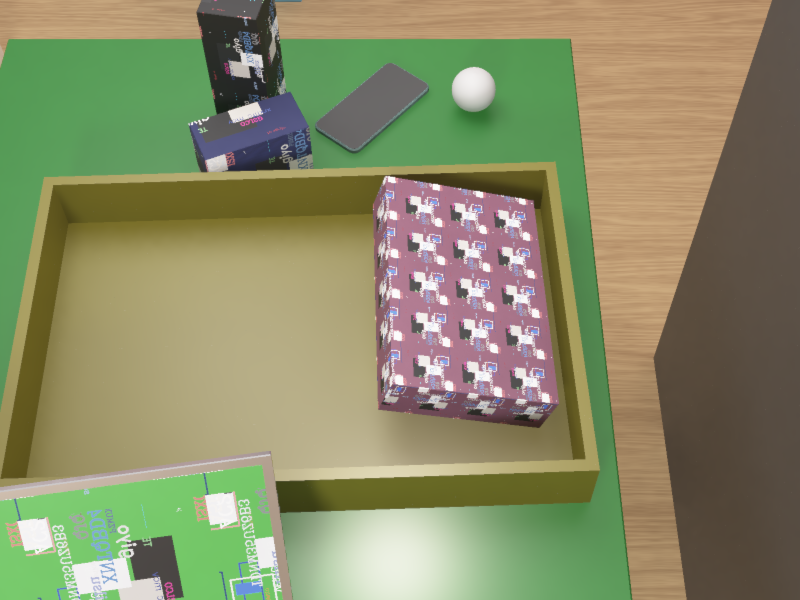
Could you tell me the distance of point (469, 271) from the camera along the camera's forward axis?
1.26m

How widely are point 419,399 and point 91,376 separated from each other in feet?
1.24

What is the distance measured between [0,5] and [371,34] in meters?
0.94

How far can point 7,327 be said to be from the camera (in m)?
1.32

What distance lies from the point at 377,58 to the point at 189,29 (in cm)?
140.6

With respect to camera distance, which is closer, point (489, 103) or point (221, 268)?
point (221, 268)

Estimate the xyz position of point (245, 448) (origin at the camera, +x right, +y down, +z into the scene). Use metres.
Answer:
(-0.164, 0.158, 1.222)

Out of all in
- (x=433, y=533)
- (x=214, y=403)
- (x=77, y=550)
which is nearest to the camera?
(x=77, y=550)

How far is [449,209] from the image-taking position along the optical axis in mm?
1299

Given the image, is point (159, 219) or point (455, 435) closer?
point (455, 435)

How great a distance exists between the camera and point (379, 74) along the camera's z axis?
1.53m

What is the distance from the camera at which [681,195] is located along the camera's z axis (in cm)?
252.0

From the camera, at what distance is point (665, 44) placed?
109.74 inches

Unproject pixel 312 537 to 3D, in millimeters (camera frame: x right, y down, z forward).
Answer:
(-89, 242, 1168)

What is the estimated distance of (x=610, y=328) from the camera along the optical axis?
232.5cm

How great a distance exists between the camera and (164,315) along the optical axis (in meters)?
1.32

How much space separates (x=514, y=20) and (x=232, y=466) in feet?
6.75
